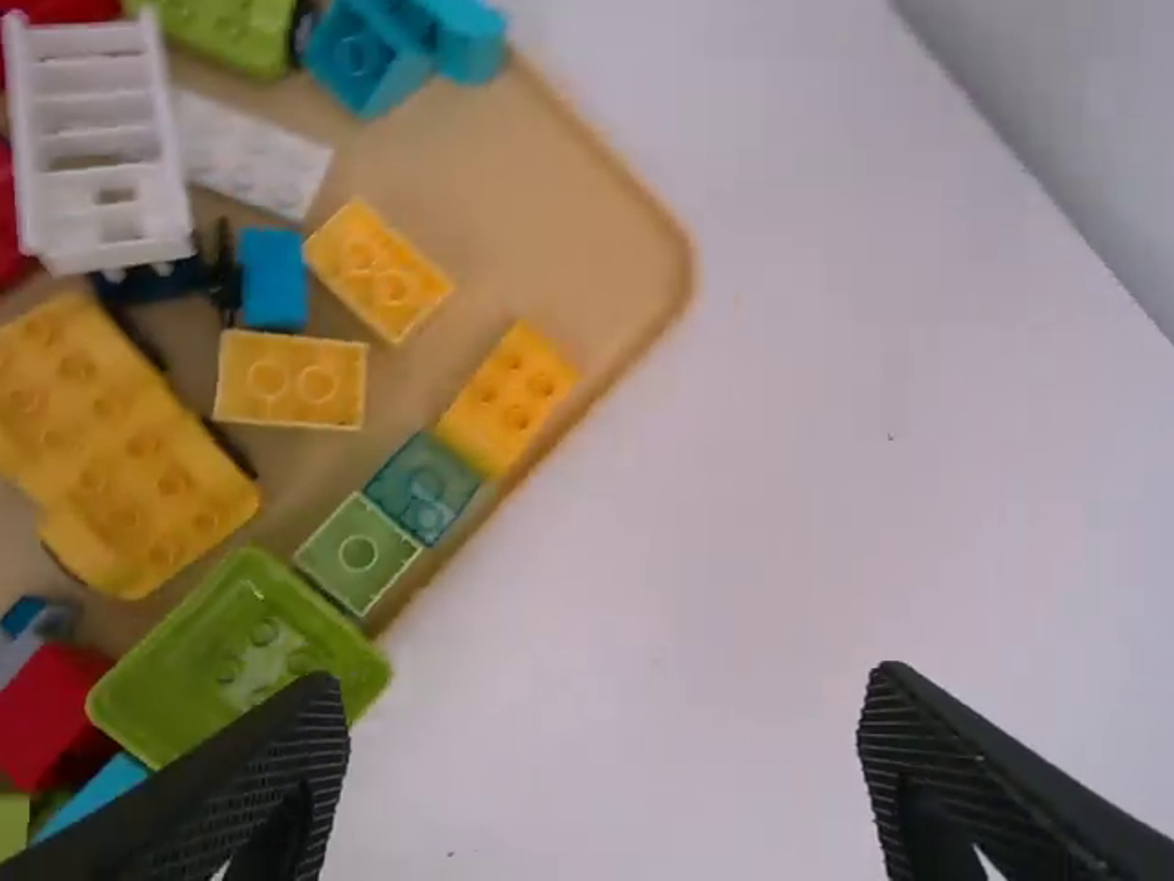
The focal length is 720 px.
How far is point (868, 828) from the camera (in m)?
0.328
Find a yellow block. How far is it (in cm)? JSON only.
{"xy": [360, 257], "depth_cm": 26.7}
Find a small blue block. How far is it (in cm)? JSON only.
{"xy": [123, 771], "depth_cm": 21.7}
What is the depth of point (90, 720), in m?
0.218
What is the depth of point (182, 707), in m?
0.222
